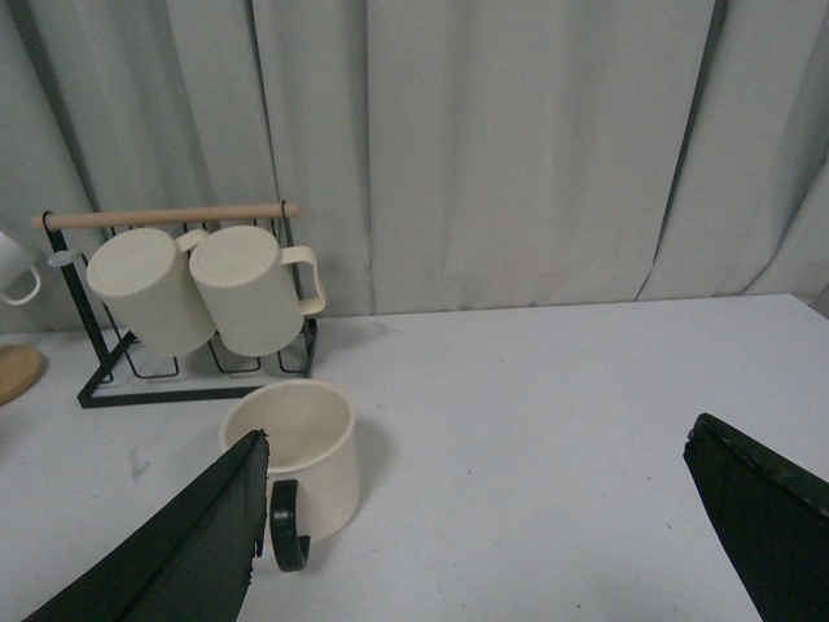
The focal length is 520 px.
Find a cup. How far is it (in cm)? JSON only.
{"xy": [306, 417], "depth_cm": 41.7}
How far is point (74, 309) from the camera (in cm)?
61.8
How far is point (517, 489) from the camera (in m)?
0.415
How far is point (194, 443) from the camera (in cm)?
46.5
